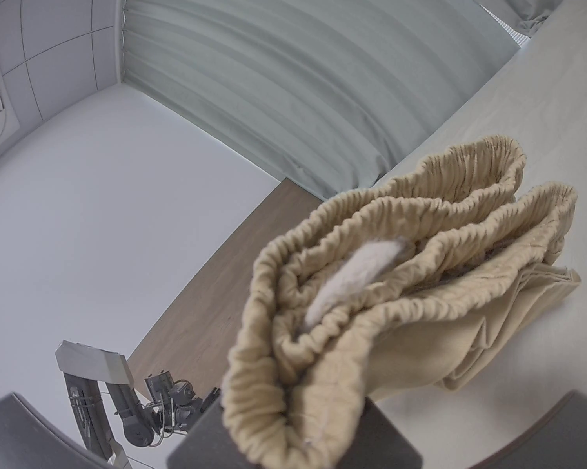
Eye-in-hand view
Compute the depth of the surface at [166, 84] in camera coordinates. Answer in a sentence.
The distance from the camera to the surface at [166, 84] comes out to 121.6 cm.
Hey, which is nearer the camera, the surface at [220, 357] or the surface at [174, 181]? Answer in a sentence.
Comparing the surface at [220, 357] and the surface at [174, 181], the smaller distance from the camera belongs to the surface at [220, 357].
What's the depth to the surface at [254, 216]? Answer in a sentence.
In camera coordinates, the surface at [254, 216] has a depth of 119.8 cm.
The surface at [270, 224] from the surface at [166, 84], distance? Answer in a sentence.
The actual distance between the surface at [270, 224] and the surface at [166, 84] is close to 143.1 cm.
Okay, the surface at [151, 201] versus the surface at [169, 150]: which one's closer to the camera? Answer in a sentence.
Looking at the surface at [151, 201] and the surface at [169, 150], the camera sits closer to the surface at [151, 201].
